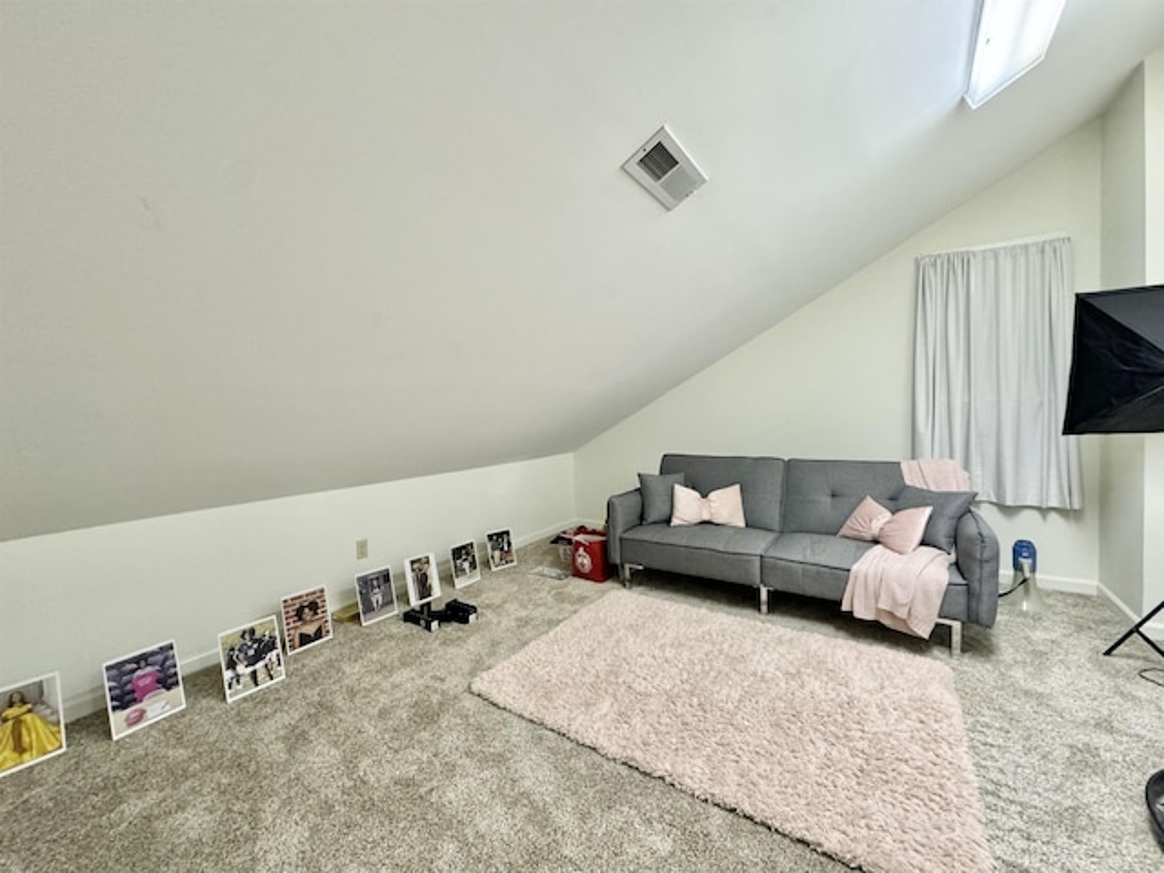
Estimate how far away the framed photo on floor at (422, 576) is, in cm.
293.6
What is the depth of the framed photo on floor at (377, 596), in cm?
273.6
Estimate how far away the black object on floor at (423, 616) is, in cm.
265.0
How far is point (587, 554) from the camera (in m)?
3.252
